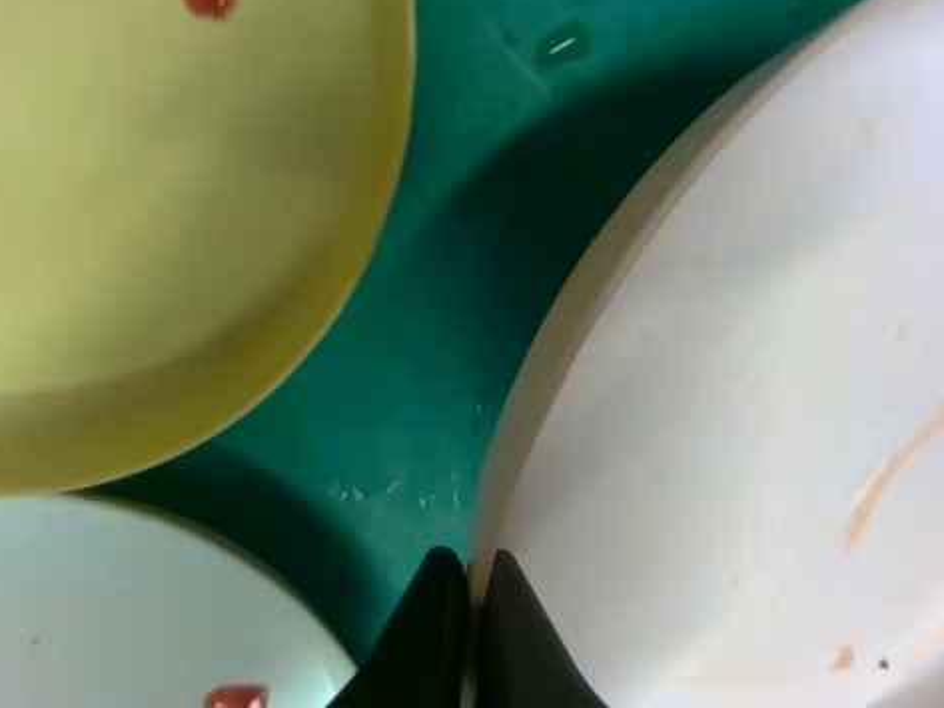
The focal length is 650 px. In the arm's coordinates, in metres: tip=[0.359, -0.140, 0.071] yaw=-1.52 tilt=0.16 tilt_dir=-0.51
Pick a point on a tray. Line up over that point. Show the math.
Tray: pixel (426, 389)
Going straight down, the gripper lands at: (441, 391)
Error right in the image ~ -0.004 m
Error up in the image ~ 0.001 m
Image right, in the arm's axes = (cos(yaw), sin(yaw)) = (cos(-1.52), sin(-1.52)) = (0.051, -0.999)
Image up, in the arm's axes = (-sin(yaw), cos(yaw)) = (0.999, 0.051)
Move = error right * image right + error up * image up = -0.004 * (0.051, -0.999) + 0.001 * (0.999, 0.051) = (0.001, 0.004) m
New position = tip + move = (0.359, -0.140) + (0.001, 0.004) = (0.360, -0.136) m
Distance to move = sqrt(0.001**2 + 0.004**2) = 0.004 m
Lined up before the move (within 0.02 m)? 0.004 < 0.02, so yes
